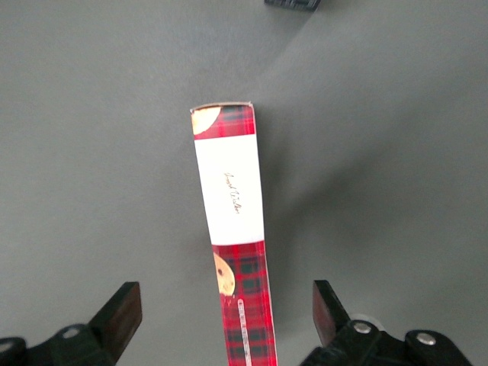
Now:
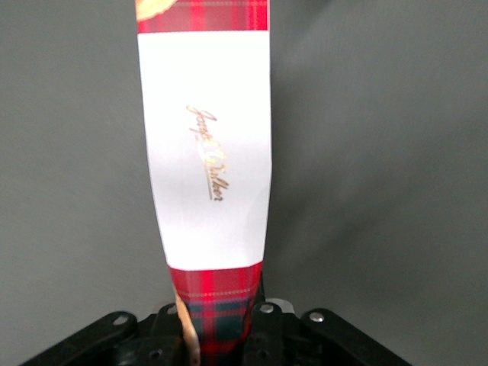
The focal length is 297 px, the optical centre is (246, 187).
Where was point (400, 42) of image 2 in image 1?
[349, 75]
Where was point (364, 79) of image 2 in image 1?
[324, 102]
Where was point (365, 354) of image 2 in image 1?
on the gripper
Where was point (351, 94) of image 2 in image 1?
[314, 113]
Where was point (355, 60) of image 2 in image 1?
[317, 88]
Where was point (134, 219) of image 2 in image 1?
[162, 200]
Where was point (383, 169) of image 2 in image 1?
[337, 165]
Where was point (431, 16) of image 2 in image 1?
[371, 57]
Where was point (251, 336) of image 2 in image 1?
on the gripper
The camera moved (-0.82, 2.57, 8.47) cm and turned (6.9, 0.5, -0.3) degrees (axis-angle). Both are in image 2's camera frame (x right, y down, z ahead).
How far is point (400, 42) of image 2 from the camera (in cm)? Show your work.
Same point in image 1: (349, 75)
Lens distortion: small
Corrected for the turn = (349, 75) rotated by (-6.9, -0.5, 0.3) degrees = (343, 115)
Shift in y = 115 − 42 = 73 px
Pixels from centre = 115 − 187 = -72 px
Depth = (focal length × move down − pixels from centre × move ahead) / shift = (297 × 2.57 − (-72) × 8.47) / 73 = (763.29 − (-609.84)) / 73 = 1373.13 / 73 = 18.8 cm
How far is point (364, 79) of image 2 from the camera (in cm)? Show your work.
Same point in image 1: (324, 102)
Lens distortion: small
Corrected for the turn = (324, 102) rotated by (-6.9, -0.5, 0.3) degrees = (320, 140)
Shift in y = 140 − 79 = 61 px
Pixels from centre = 140 − 187 = -47 px
Depth = (focal length × move down − pixels from centre × move ahead) / shift = (297 × 2.57 − (-47) × 8.47) / 61 = (763.29 − (-398.09)) / 61 = 1161.38 / 61 = 19.0 cm
